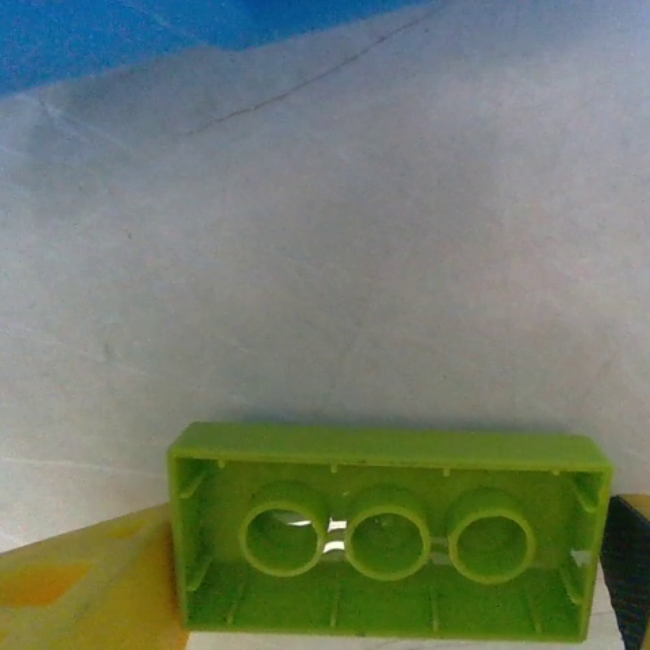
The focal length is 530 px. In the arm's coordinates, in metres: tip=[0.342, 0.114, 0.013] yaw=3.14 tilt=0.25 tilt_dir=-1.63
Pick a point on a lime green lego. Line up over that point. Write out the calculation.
Lime green lego: pixel (313, 528)
Going straight down, the gripper lands at: (404, 527)
Gap right in the image ≈ -0.015 m
Gap up in the image ≈ 0.004 m
Image right, in the arm's axes = (cos(yaw), sin(yaw)) = (cos(3.14), sin(3.14)) = (-1.000, 0.002)
Image up, in the arm's axes = (-sin(yaw), cos(yaw)) = (-0.002, -1.000)
Move = gap right × image right + gap up × image up = -0.015 × (-1.000, 0.002) + 0.004 × (-0.002, -1.000) = (0.015, -0.004) m
Goal = tip + move = (0.342, 0.114) + (0.015, -0.004) = (0.357, 0.110) m
Length of the move = √(0.015² + (-0.004)²) = 0.016 m
Already lined up (within 0.02 m)? 0.016 < 0.02, so yes
